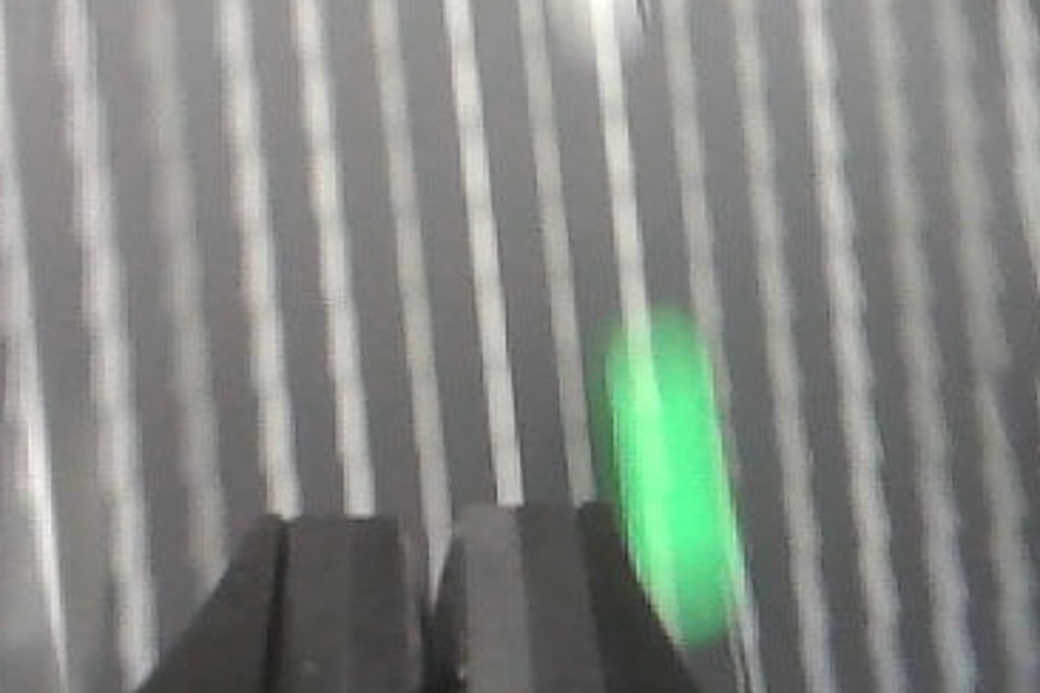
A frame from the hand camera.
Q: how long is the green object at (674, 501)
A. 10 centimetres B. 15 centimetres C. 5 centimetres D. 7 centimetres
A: D. 7 centimetres
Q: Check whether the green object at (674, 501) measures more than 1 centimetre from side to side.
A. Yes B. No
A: A. Yes
